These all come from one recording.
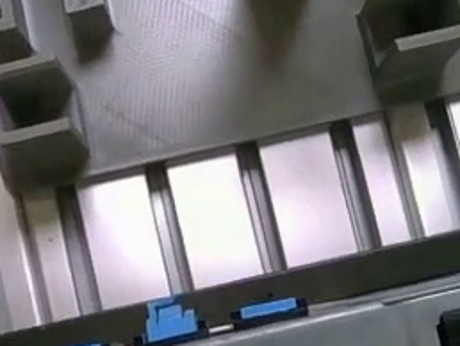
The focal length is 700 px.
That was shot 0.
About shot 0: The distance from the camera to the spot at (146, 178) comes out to 299 millimetres.
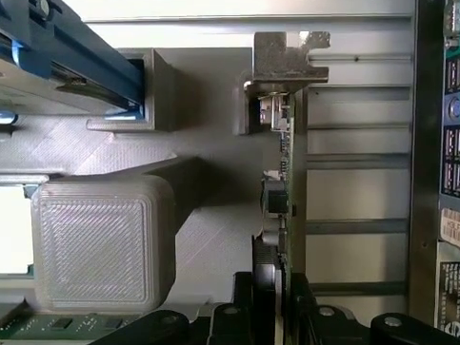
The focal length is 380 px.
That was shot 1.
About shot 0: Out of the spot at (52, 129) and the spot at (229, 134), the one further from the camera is the spot at (229, 134).
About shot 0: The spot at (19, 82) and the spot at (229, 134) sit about 88 millimetres from each other.
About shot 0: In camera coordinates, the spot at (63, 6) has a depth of 306 millimetres.
